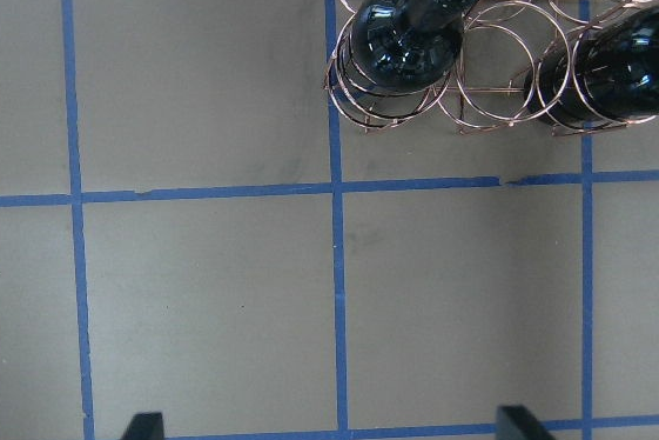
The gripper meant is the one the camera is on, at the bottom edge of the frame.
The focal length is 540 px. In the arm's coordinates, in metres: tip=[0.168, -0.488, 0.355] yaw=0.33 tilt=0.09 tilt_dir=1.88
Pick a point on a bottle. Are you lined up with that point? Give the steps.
Bottle: pixel (404, 44)
Where the gripper would land: (299, 281)
Error right in the image: about 0.060 m
Error up in the image: about 0.163 m
Image right, in the arm's axes = (cos(yaw), sin(yaw)) = (cos(0.33), sin(0.33)) = (0.946, 0.324)
Image up, in the arm's axes = (-sin(yaw), cos(yaw)) = (-0.324, 0.946)
Move = error right * image right + error up * image up = 0.060 * (0.946, 0.324) + 0.163 * (-0.324, 0.946) = (0.004, 0.174) m
New position = tip + move = (0.168, -0.488) + (0.004, 0.174) = (0.172, -0.314) m
Length of the move = sqrt(0.004^2 + 0.174^2) = 0.174 m
Lined up (within 0.02 m)? 0.174 >= 0.02, so no
